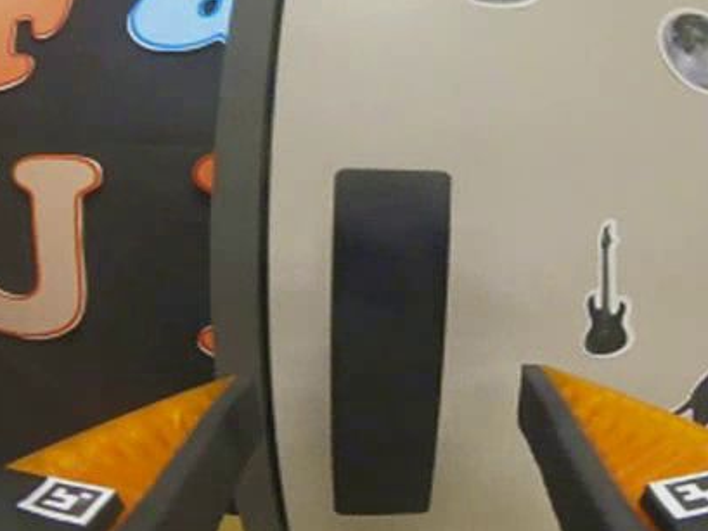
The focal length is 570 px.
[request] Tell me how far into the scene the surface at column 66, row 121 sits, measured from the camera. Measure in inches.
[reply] From the viewpoint of this photo, the surface at column 66, row 121 is 27.2 inches away.
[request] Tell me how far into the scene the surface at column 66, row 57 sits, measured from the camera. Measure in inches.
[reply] From the viewpoint of this photo, the surface at column 66, row 57 is 27.0 inches away.
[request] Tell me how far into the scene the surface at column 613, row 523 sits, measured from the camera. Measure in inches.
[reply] From the viewpoint of this photo, the surface at column 613, row 523 is 3.3 inches away.
